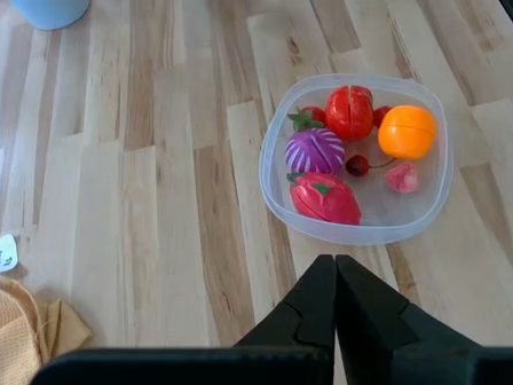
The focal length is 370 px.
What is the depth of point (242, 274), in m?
0.352
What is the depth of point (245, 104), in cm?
43.3
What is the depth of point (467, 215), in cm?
35.0
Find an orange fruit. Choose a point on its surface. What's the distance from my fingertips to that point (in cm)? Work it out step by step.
Where the fingertips would meet: pixel (340, 274), depth ≈ 11.0 cm
Orange fruit: pixel (407, 132), depth ≈ 33.7 cm
Ahead = object depth - fingertip depth = 33.7 - 11.0 = 22.7 cm
Right of the fingertips ≈ 8.2 cm
Down from the fingertips ≈ -8.9 cm
Straight-line distance = √(ahead² + right² + down²) = √(22.7² + 8.2² + (-8.9)²) = 25.7 cm
